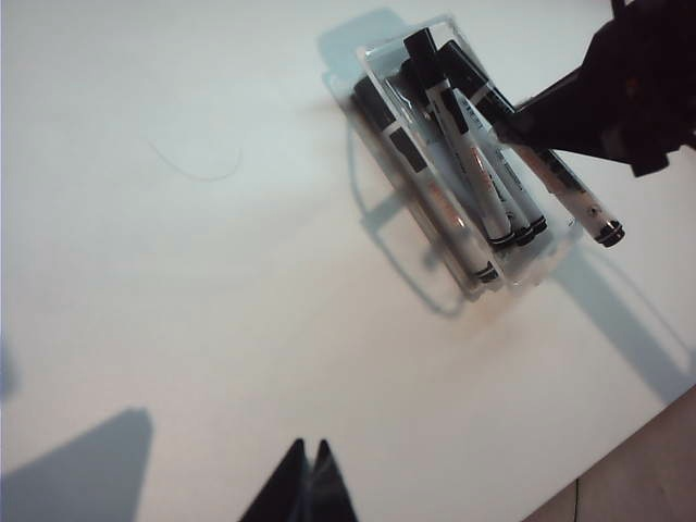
Laterally, the marker at <440, 201> lies away from the gripper tips by 6 cm to the right.
The approach-axis offset between the TCP and the marker at <440, 201> is 22 cm.
